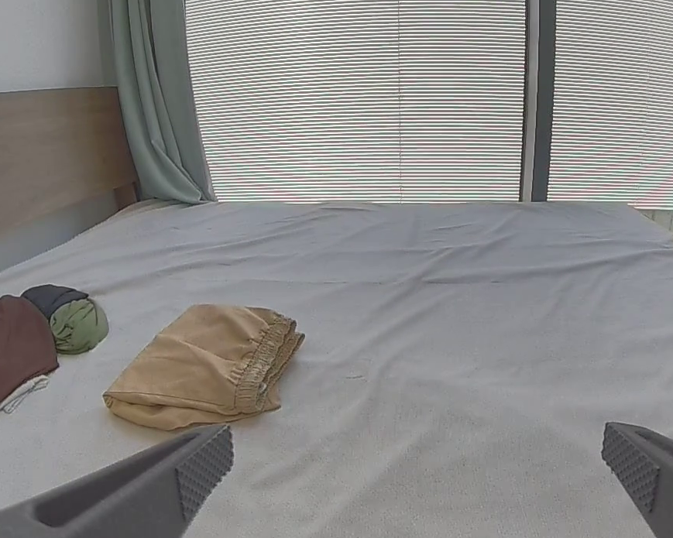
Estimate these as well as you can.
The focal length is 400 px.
The surface at (331, 428) and the surface at (230, 269): which one is nearer to the camera?
A: the surface at (230, 269)
B: the surface at (331, 428)
Answer: B
The surface at (495, 264) and the surface at (657, 215): which one is nearer to the camera?
A: the surface at (495, 264)
B: the surface at (657, 215)
Answer: A
The surface at (159, 289) and the surface at (514, 451): which one is nearer to the camera?
A: the surface at (159, 289)
B: the surface at (514, 451)
Answer: B
